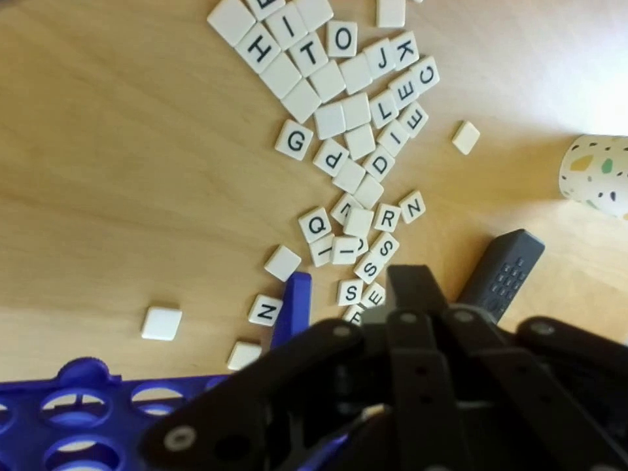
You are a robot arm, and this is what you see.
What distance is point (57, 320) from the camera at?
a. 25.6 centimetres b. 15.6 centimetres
a
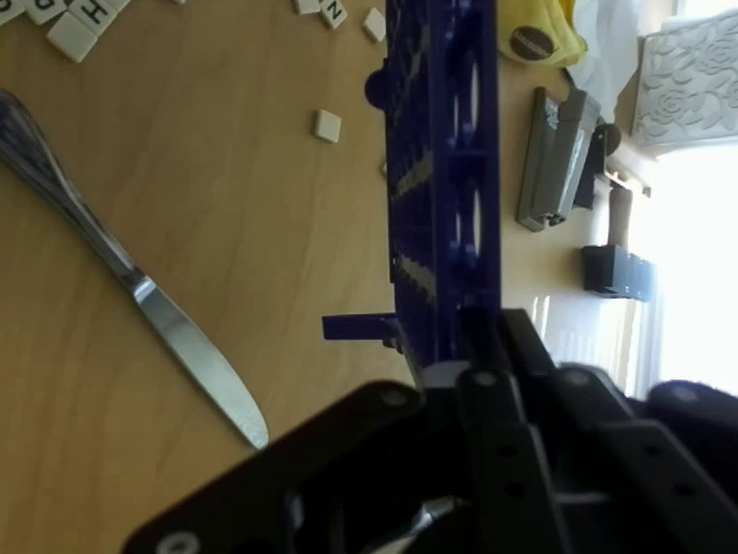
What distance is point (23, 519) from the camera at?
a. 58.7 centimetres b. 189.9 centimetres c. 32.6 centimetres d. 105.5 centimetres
c
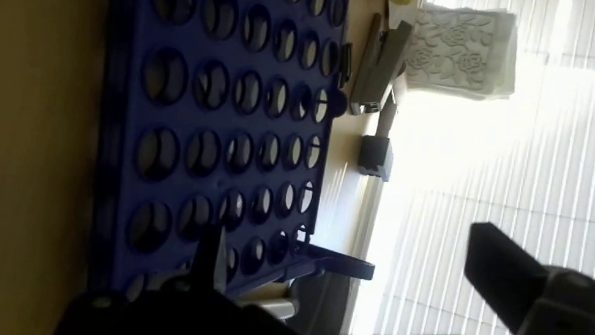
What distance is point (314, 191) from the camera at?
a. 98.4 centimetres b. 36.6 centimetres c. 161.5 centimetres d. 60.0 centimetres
b
